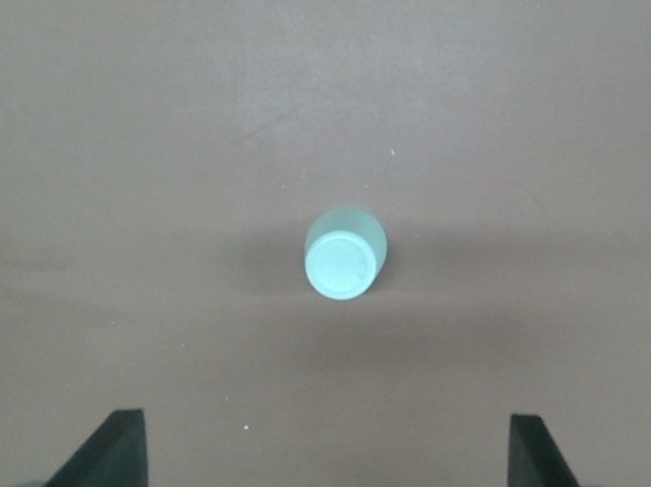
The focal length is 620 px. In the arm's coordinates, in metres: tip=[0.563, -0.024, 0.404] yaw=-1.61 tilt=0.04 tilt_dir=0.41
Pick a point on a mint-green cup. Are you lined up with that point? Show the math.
Mint-green cup: at (347, 245)
Going straight down, the gripper lands at: (364, 246)
Error right in the picture ~ -0.012 m
Error up in the picture ~ 0.001 m
Picture right, in the arm's axes = (cos(yaw), sin(yaw)) = (cos(-1.61), sin(-1.61)) = (-0.039, -0.999)
Picture up, in the arm's axes = (-sin(yaw), cos(yaw)) = (0.999, -0.039)
Move = error right * picture right + error up * picture up = -0.012 * (-0.039, -0.999) + 0.001 * (0.999, -0.039) = (0.001, 0.012) m
Target = tip + move = (0.563, -0.024) + (0.001, 0.012) = (0.564, -0.012) m
Length of the move = sqrt(0.001**2 + 0.012**2) = 0.012 m
Lined up (within 0.02 m)? 0.012 < 0.02, so yes
